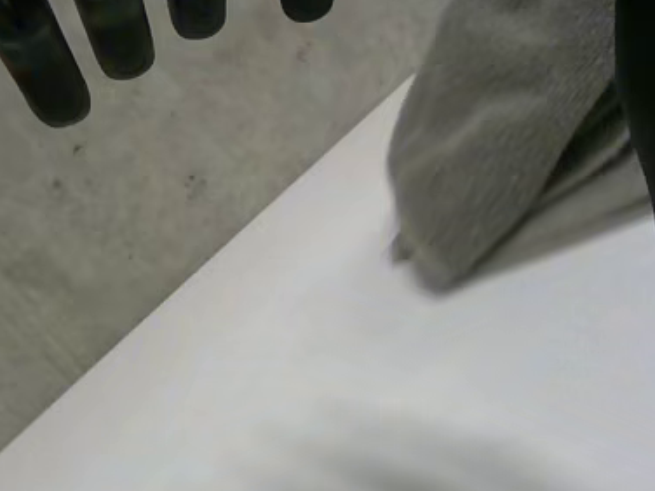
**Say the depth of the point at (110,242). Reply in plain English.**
In this image, the depth of the point at (110,242) is roughly 66.6 cm.

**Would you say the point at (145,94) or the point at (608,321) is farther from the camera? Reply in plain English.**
Of the two, the point at (145,94) and the point at (608,321), the farther is the point at (145,94).

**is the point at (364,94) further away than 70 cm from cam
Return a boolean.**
true

